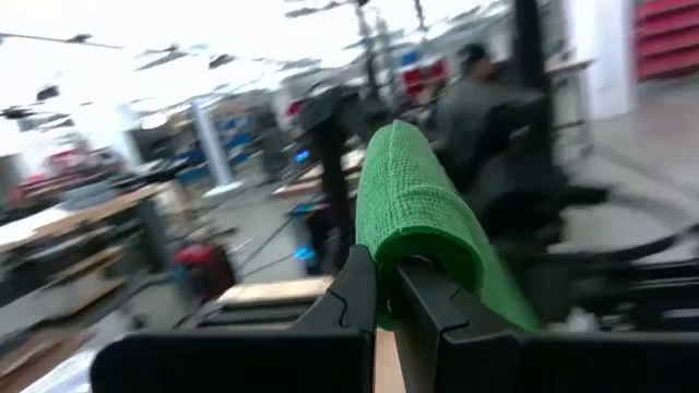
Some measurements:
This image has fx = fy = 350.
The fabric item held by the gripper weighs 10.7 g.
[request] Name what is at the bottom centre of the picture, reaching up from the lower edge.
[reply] Black gripper jaws
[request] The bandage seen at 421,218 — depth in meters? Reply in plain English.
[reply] Maybe 0.10 m.
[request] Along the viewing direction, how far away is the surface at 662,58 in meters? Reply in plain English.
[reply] Roughly 4.53 m from the viewpoint.
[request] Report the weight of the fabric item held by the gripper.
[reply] The fabric item held by the gripper weighs 10.7 g.
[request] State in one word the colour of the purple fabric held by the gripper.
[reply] Green
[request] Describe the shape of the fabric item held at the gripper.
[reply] A rolled, tube-like shape
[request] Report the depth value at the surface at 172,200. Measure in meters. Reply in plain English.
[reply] Roughly 4.35 m.
